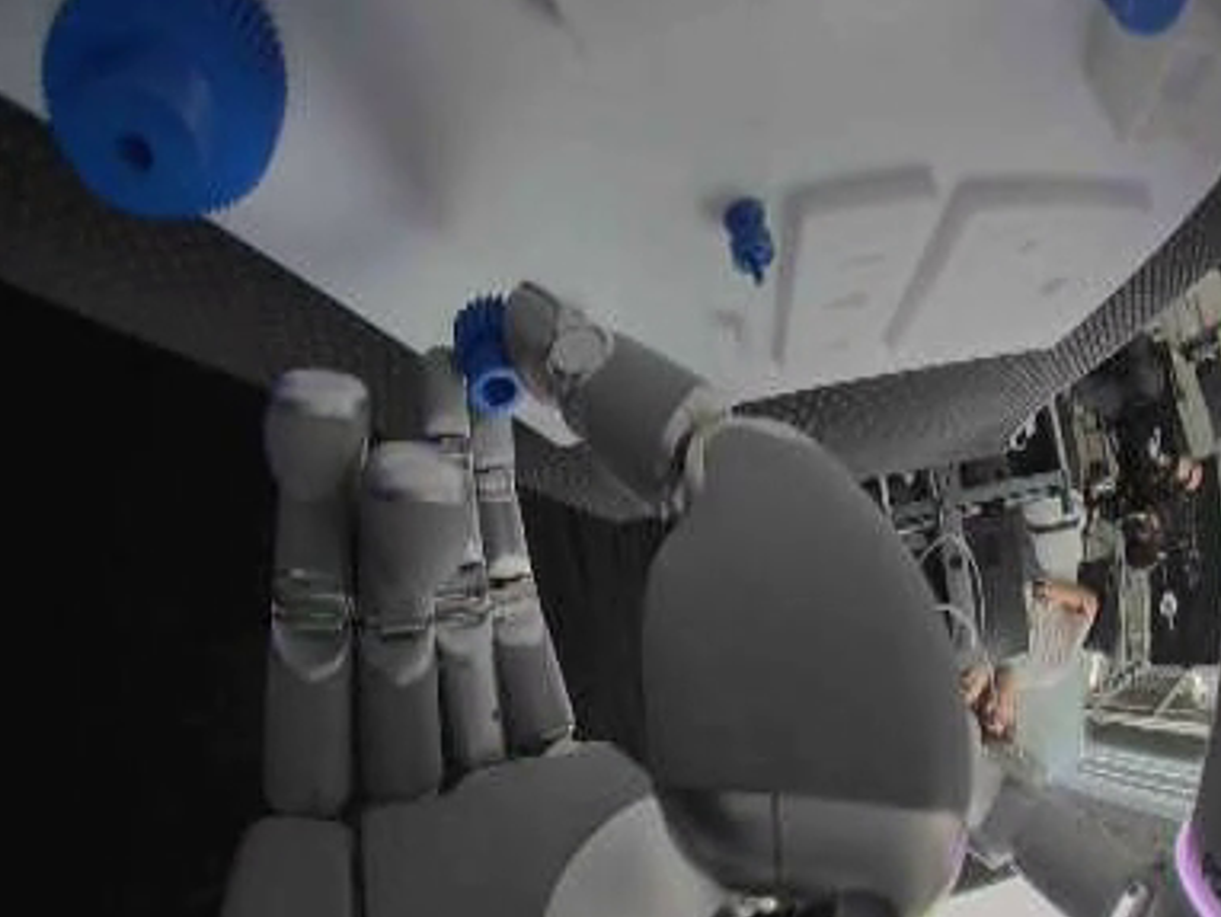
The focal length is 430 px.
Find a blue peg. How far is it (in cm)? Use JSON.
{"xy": [746, 234], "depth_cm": 11.9}
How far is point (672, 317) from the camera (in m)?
0.184
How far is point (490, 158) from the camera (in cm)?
10.1
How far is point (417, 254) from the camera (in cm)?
13.2
